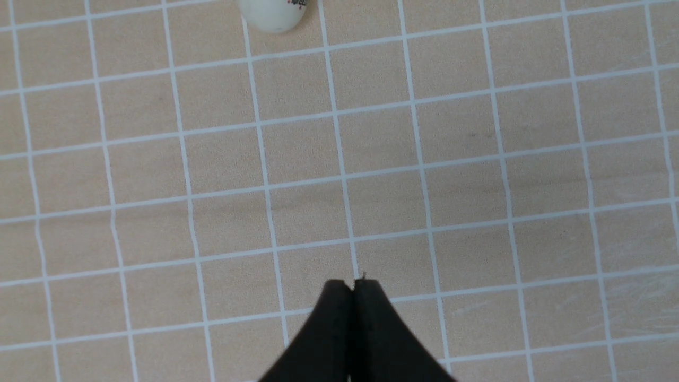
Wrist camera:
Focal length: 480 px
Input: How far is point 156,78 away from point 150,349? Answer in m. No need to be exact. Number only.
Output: 0.17
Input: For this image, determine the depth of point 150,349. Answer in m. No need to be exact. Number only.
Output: 0.29
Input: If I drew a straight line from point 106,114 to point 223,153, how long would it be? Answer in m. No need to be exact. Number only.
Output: 0.08
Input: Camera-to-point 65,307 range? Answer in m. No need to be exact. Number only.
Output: 0.30
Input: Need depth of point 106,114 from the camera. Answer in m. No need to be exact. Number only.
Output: 0.30
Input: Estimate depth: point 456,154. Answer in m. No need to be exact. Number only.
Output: 0.29
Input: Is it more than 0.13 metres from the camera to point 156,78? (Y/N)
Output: Y.
